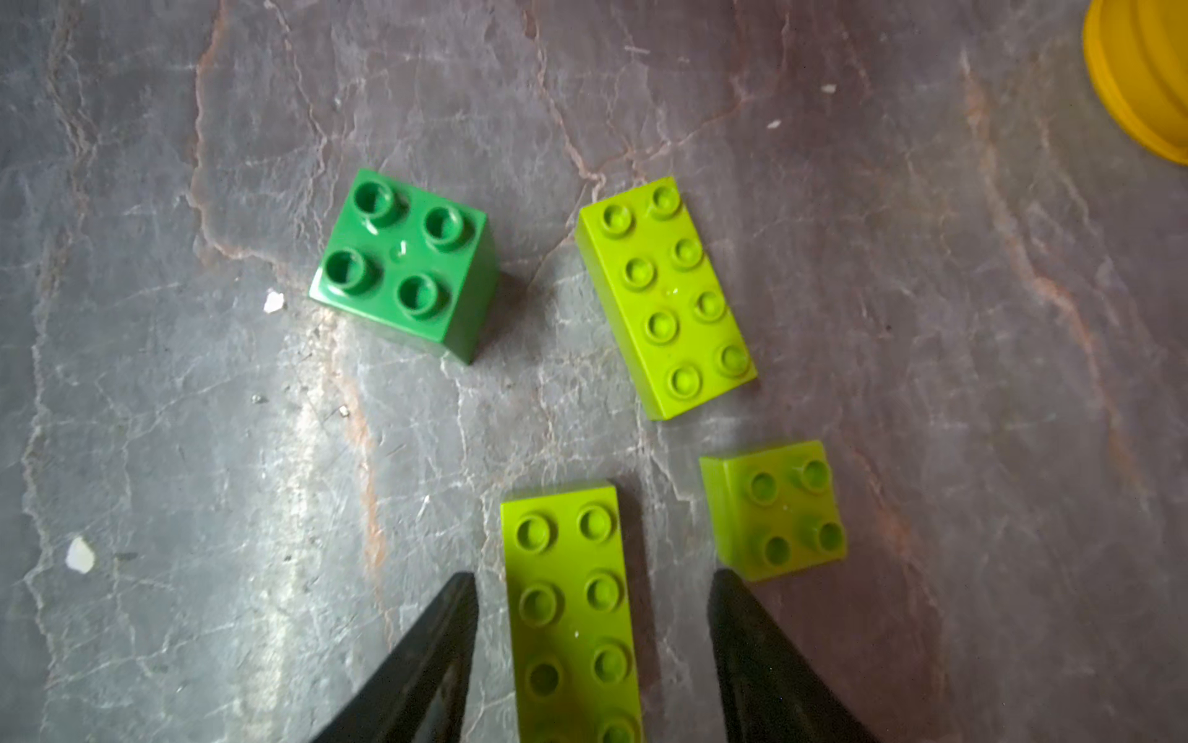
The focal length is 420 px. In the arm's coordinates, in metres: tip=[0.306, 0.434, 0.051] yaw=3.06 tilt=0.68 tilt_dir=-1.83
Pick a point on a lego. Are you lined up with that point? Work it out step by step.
Lego: at (410, 267)
Going straight down, the gripper lands at: (582, 581)
Offset right in the picture ≈ -0.044 m
Offset up in the picture ≈ 0.070 m
Picture right, in the arm's axes = (cos(yaw), sin(yaw)) = (cos(3.06), sin(3.06)) = (-0.997, 0.082)
Picture up, in the arm's axes = (-sin(yaw), cos(yaw)) = (-0.082, -0.997)
Move = offset right × picture right + offset up × picture up = -0.044 × (-0.997, 0.082) + 0.070 × (-0.082, -0.997) = (0.038, -0.073) m
Goal = tip + move = (0.306, 0.434) + (0.038, -0.073) = (0.344, 0.361) m
Length of the move = √(0.038² + (-0.073)²) = 0.082 m
Lined up (within 0.02 m)? 0.082 ≥ 0.02, so no
